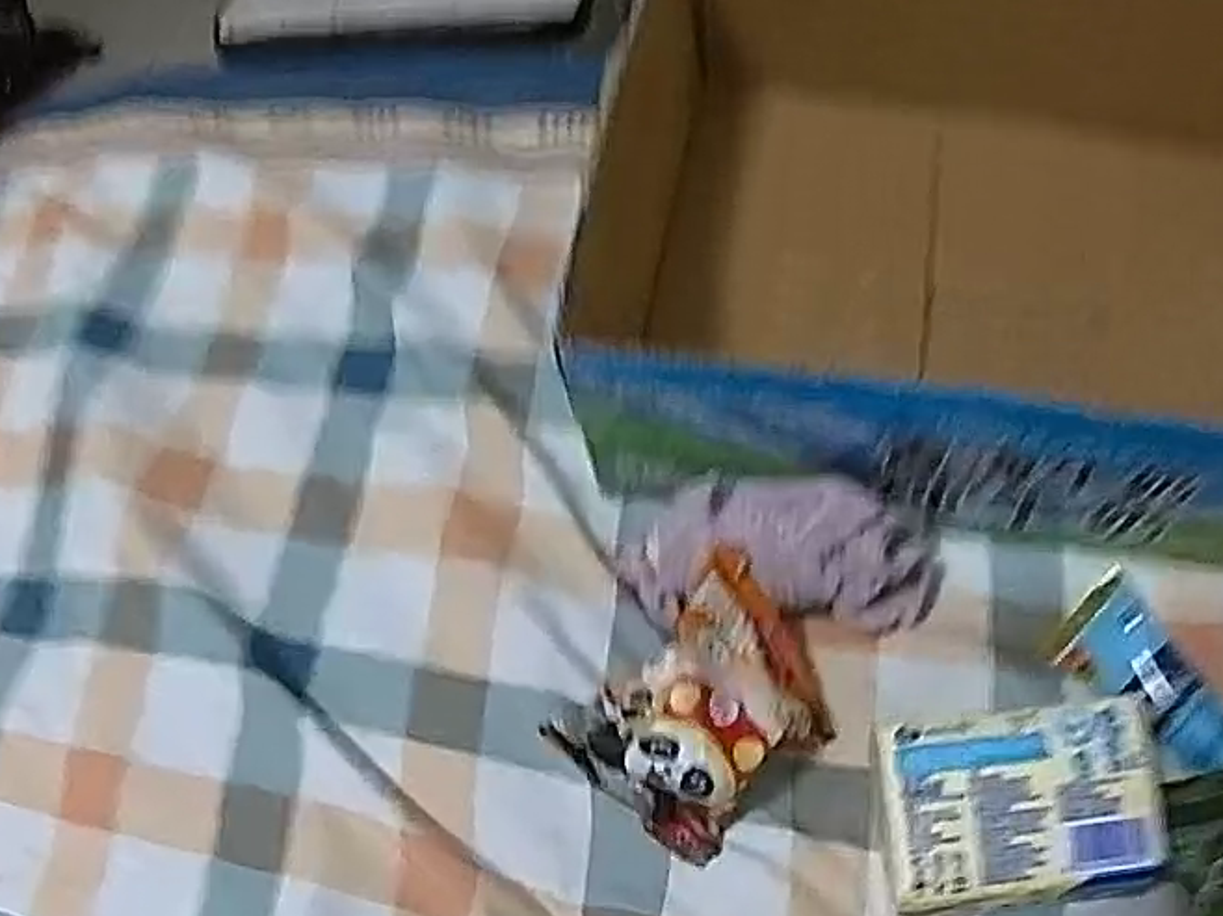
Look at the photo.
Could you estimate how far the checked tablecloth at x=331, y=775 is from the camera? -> Estimated at 39.9 centimeters.
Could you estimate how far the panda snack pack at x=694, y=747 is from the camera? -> Estimated at 36.4 centimeters.
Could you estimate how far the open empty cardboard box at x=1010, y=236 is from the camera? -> Estimated at 48.4 centimeters.
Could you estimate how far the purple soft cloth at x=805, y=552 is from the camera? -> Estimated at 39.0 centimeters.
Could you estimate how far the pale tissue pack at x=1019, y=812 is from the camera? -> Estimated at 34.8 centimeters.
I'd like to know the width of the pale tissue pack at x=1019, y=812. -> It measures about 6.3 centimeters.
